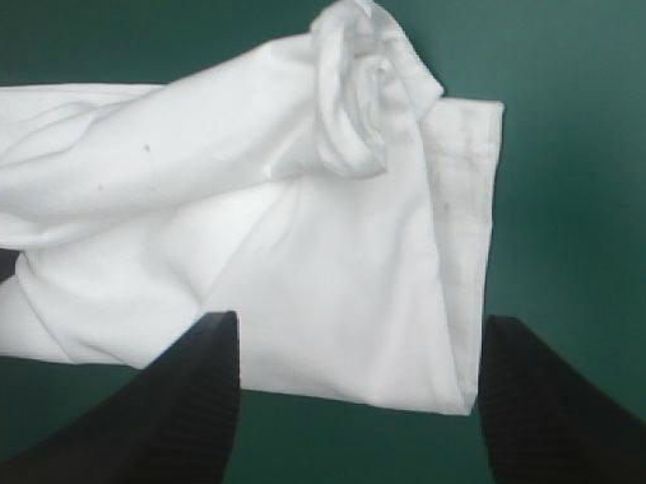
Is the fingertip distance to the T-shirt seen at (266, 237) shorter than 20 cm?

Yes.

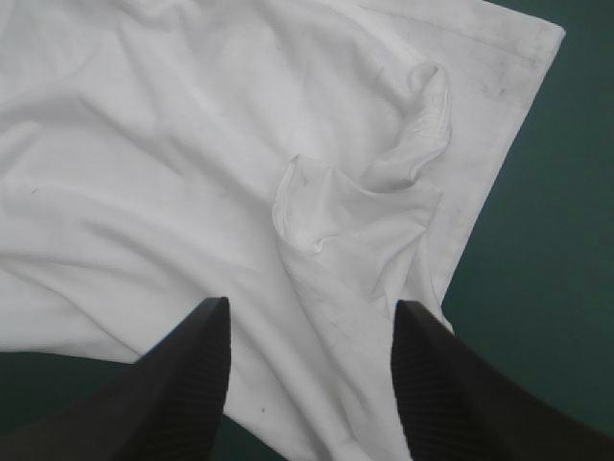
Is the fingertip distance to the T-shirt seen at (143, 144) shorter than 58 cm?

Yes.

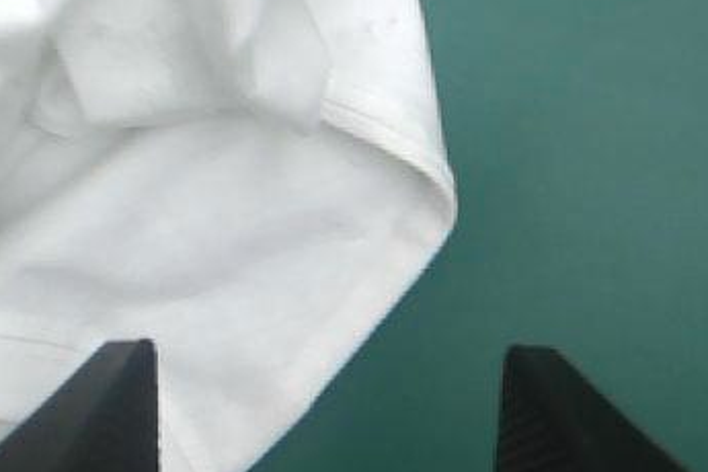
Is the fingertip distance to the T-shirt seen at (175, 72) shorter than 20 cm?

Yes.

